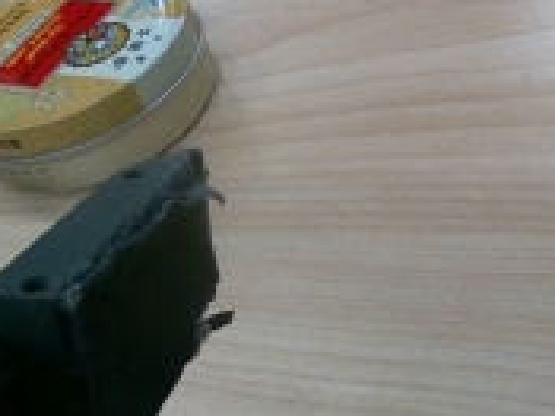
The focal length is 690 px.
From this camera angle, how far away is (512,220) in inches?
5.54

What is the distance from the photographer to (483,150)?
6.13 inches

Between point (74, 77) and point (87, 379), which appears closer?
point (87, 379)

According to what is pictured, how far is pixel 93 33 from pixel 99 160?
0.036 m

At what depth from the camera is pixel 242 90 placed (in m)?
0.198

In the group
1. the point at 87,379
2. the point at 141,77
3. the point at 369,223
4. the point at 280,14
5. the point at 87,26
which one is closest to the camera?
the point at 87,379

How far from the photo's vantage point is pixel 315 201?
0.534ft

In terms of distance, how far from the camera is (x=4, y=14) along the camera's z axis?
21.3 centimetres

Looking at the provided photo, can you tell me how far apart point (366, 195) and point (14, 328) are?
0.099 metres

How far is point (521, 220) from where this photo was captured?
5.51 inches

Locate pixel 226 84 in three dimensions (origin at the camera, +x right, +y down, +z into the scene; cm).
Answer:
(-1.4, -3.6, 20.2)

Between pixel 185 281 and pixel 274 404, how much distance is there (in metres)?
0.052

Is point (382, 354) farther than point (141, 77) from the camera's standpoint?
No

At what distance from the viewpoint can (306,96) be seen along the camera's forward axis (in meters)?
0.188

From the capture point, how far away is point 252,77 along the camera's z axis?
0.201 meters

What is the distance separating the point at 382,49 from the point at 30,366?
142mm

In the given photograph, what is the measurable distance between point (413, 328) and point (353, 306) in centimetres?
1.4

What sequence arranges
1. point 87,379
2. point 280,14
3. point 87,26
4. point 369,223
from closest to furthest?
point 87,379 → point 369,223 → point 87,26 → point 280,14

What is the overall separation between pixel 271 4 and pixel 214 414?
135 millimetres

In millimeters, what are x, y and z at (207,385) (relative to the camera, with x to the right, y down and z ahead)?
(-12, 34, 141)

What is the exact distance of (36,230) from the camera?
7.35 inches

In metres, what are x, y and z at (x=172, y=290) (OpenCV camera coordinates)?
(-0.012, 0.010, 0.088)

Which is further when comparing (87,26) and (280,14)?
(280,14)
